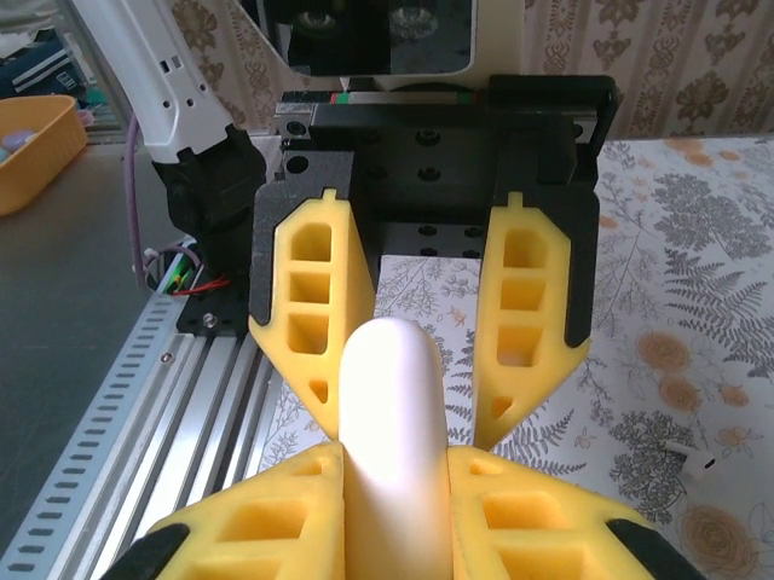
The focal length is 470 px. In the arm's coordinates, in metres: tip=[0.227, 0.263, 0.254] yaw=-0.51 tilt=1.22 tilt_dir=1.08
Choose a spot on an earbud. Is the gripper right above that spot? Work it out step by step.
Earbud: pixel (699, 462)
Going straight down, the gripper lands at: (396, 469)
Error right in the image ≈ 0.198 m
Error up in the image ≈ 0.098 m
Image right, in the arm's axes = (cos(yaw), sin(yaw)) = (cos(-0.51), sin(-0.51)) = (0.873, -0.488)
Image up, in the arm's axes = (-sin(yaw), cos(yaw)) = (0.488, 0.873)
Move = error right * image right + error up * image up = 0.198 * (0.873, -0.488) + 0.098 * (0.488, 0.873) = (0.221, -0.011) m
New position = tip + move = (0.227, 0.263) + (0.221, -0.011) = (0.448, 0.252) m
Length of the move = sqrt(0.221^2 + (-0.011)^2) = 0.221 m
Lined up (within 0.02 m)? 0.221 >= 0.02, so no
